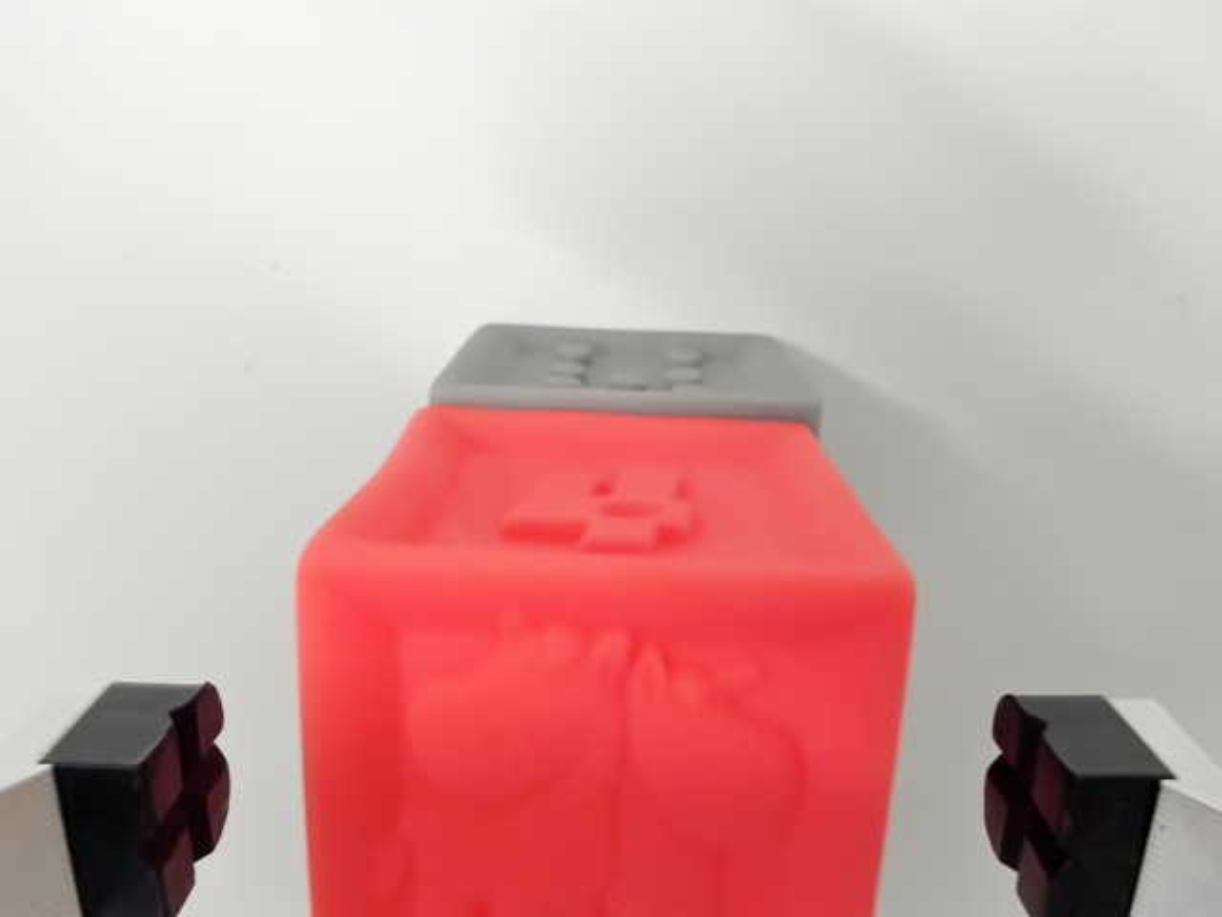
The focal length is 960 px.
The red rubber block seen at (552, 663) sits 0.085 m from the camera.
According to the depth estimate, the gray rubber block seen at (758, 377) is 0.164 m from the camera.
